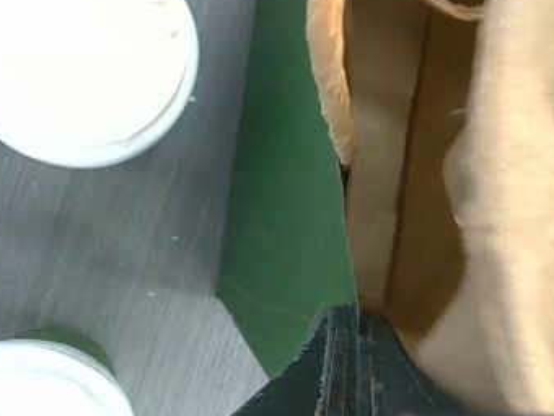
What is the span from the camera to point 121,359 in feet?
1.233

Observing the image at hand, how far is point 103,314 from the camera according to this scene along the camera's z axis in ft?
1.226

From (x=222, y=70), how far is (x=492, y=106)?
11.92 inches

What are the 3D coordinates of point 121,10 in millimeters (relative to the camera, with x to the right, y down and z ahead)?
(-58, -75, 258)

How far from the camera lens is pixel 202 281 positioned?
383 mm

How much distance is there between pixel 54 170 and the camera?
36.7 centimetres

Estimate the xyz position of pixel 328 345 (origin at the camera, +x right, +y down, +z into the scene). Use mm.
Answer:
(9, 24, 113)

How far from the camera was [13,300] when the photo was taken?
14.35 inches

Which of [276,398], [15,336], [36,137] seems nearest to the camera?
[276,398]

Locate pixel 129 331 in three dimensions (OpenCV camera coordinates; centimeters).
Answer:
(-8.3, 7.1, 37.6)

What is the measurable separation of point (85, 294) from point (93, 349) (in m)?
0.038

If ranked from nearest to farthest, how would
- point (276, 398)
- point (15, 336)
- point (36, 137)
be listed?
point (276, 398)
point (36, 137)
point (15, 336)

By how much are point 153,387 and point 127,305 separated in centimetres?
5.0

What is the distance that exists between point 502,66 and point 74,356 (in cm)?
22.1

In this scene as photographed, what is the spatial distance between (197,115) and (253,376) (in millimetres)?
159

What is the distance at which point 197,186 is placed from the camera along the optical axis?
38.2 cm

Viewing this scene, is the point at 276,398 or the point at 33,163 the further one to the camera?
the point at 33,163

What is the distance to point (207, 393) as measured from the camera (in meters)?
0.385

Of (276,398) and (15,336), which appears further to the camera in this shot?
(15,336)

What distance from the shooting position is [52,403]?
255 mm

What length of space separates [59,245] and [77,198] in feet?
0.090

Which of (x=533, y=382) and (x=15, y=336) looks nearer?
(x=533, y=382)

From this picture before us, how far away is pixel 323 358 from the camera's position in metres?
0.106
